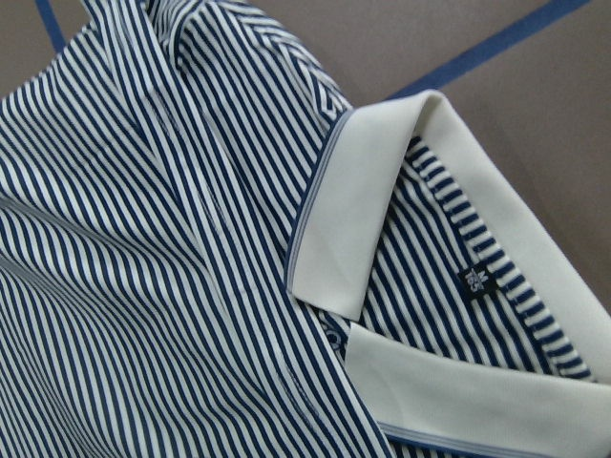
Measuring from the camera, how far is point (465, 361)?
0.201 meters

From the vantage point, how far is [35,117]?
0.266 m

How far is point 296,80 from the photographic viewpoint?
8.93 inches

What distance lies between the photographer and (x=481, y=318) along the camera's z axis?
19.8 centimetres

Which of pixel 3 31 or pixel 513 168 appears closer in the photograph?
pixel 513 168

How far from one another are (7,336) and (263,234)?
18.6 centimetres

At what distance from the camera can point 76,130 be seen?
259 mm

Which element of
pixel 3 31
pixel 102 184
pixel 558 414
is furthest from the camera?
pixel 3 31

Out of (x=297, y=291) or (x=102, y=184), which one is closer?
(x=297, y=291)

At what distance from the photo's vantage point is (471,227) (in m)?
0.198

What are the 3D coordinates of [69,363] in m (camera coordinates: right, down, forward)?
(-0.141, 0.081, 0.262)

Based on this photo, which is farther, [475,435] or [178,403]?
[178,403]

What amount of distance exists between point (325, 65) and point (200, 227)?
108 millimetres

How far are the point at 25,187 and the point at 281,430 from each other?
0.211 meters

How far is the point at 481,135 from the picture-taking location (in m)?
0.207

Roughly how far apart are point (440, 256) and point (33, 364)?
249 mm

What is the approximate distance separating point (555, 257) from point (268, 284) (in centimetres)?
13.1

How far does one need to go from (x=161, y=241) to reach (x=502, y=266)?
17.6cm

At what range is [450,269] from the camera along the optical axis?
202 millimetres

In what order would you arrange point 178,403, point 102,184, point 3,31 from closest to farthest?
point 178,403 < point 102,184 < point 3,31

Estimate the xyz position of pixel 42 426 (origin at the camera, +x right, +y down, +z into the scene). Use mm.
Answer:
(-161, 122, 268)

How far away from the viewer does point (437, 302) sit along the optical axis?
205 millimetres

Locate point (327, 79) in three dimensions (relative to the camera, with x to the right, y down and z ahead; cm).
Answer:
(1.1, -7.6, 22.5)
